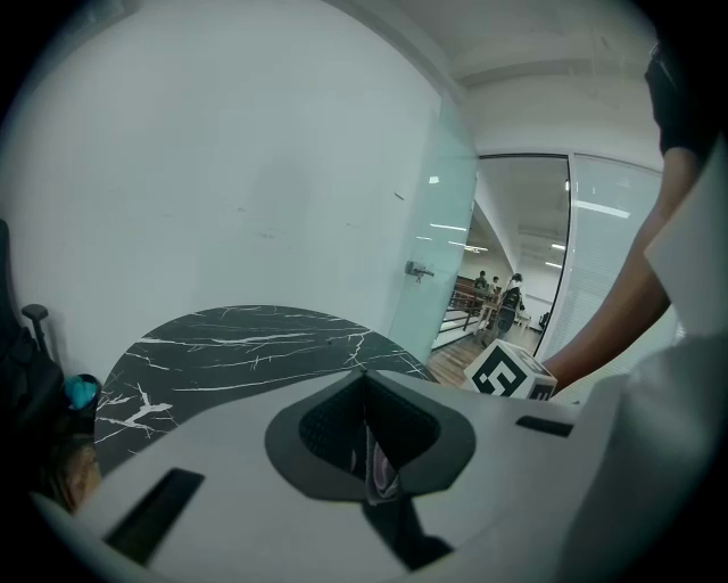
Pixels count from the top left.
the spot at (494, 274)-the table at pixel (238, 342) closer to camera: table at pixel (238, 342)
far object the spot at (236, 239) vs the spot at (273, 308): spot at (273, 308)
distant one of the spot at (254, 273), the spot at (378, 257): spot at (378, 257)
